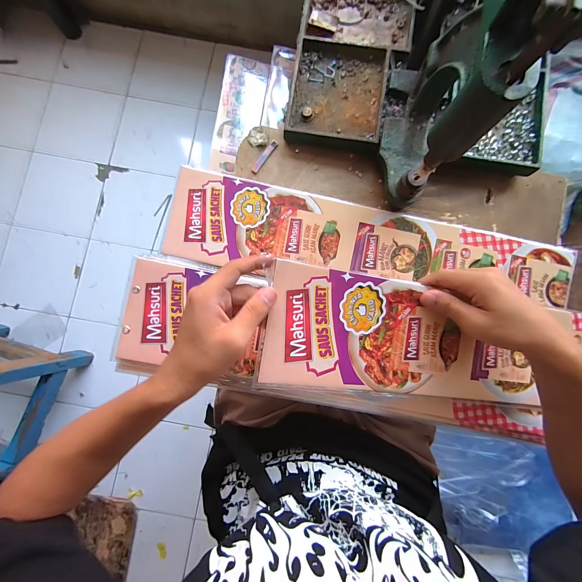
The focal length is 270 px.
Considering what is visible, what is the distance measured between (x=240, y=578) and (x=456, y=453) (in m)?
1.025

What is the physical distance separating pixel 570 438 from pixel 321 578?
29.7cm

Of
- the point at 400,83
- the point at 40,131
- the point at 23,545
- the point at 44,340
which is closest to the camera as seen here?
the point at 23,545

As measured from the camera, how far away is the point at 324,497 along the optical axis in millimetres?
318

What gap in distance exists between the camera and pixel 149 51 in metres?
1.230

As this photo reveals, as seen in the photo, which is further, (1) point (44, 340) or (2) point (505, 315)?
(1) point (44, 340)

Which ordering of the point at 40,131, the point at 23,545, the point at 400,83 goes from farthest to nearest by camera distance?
the point at 40,131 > the point at 400,83 > the point at 23,545

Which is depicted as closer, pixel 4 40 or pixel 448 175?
pixel 448 175

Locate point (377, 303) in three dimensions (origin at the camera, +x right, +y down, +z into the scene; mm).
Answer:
(96, 14, 301)

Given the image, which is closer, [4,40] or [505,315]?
[505,315]

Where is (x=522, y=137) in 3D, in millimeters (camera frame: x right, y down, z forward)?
(328, -218, 384)

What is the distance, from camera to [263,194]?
38.5cm

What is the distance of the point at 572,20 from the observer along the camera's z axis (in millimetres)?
146

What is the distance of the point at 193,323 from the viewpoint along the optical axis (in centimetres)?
23.7

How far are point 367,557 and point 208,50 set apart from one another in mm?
1742

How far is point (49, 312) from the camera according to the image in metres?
1.107

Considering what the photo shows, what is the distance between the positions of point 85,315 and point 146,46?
4.071ft

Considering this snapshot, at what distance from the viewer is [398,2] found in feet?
1.338

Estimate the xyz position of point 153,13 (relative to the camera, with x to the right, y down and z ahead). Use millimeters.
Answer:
(-612, -1236, 1208)

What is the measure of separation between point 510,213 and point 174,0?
5.221 feet

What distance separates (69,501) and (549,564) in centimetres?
47.0

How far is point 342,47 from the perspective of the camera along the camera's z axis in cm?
39.4

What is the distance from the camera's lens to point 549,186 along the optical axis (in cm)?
40.8
